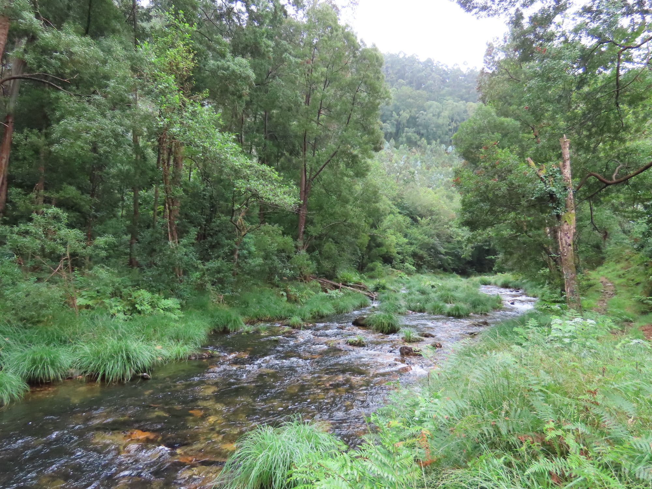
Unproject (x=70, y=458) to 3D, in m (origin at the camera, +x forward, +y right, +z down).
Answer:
(3.44, -2.87, 2.40)

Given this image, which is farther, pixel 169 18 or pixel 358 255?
pixel 358 255

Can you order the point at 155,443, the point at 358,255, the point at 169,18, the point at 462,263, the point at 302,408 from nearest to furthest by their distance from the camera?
the point at 155,443
the point at 302,408
the point at 169,18
the point at 358,255
the point at 462,263

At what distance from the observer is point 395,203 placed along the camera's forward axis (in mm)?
37312

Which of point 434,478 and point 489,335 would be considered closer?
point 434,478

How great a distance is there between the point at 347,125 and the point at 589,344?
1502 centimetres

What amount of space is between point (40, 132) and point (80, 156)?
1.75 meters

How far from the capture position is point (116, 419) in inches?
168

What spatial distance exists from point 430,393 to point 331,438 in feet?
4.21

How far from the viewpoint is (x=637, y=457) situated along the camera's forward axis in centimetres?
178

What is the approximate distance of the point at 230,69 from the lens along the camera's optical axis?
11578mm

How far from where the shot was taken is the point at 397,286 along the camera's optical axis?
2223 centimetres

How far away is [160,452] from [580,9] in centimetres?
1186

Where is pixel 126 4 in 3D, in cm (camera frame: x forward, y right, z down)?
(1150, -746, -897)

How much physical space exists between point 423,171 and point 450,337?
55771 millimetres

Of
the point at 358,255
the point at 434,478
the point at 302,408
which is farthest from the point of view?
the point at 358,255

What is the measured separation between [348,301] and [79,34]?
13249 millimetres

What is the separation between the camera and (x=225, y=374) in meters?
6.12

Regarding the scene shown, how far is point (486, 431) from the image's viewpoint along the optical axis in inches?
96.6

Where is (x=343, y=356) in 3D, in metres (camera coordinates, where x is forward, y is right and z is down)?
(7.35, 0.43, 2.69)

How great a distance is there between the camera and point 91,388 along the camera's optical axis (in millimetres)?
5215

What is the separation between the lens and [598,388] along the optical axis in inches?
94.2

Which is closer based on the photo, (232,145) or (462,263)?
(232,145)
